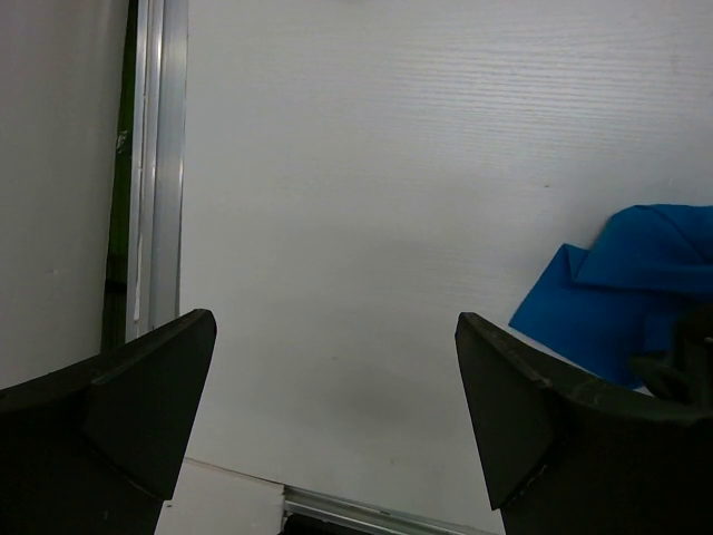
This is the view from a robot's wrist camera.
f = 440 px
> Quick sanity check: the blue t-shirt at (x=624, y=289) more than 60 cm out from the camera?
No.
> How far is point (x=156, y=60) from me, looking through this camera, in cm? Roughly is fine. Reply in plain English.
The depth of point (x=156, y=60) is 40 cm.
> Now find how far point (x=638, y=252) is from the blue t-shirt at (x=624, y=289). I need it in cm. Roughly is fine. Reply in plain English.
The real-world distance between the blue t-shirt at (x=624, y=289) and point (x=638, y=252) is approximately 3 cm.
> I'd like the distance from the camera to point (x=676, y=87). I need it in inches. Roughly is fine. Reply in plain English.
Point (x=676, y=87) sits 12 in from the camera.
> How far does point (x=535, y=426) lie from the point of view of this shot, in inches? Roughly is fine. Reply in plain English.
The camera is separated from point (x=535, y=426) by 3 in.
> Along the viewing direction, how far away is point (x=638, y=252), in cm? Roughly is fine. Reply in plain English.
Relative to the camera, point (x=638, y=252) sits at a depth of 30 cm.
